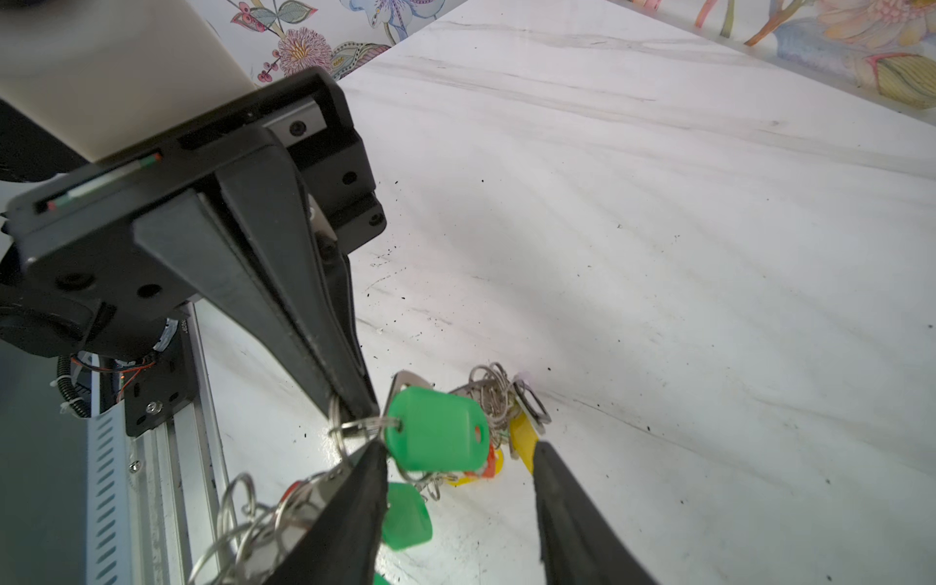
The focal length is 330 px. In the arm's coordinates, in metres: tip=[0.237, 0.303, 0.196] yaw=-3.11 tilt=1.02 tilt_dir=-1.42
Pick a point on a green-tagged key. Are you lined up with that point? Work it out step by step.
Green-tagged key: pixel (435, 428)
Spot straight below the gripper: (451, 462)
Error right in the picture: about -0.003 m
Error up in the picture: about 0.007 m
Picture right, in the arm's axes = (cos(yaw), sin(yaw)) = (cos(-3.11), sin(-3.11)) = (-1.000, -0.032)
Picture up, in the arm's axes = (-sin(yaw), cos(yaw)) = (0.032, -1.000)
Move = error right * picture right + error up * picture up = -0.003 * (-1.000, -0.032) + 0.007 * (0.032, -1.000) = (0.003, -0.007) m
New position = tip + move = (0.237, 0.303) + (0.003, -0.007) = (0.240, 0.296) m
Distance to move = sqrt(0.003^2 + (-0.007)^2) = 0.008 m
Lined up (within 0.02 m)? 0.008 < 0.02, so yes
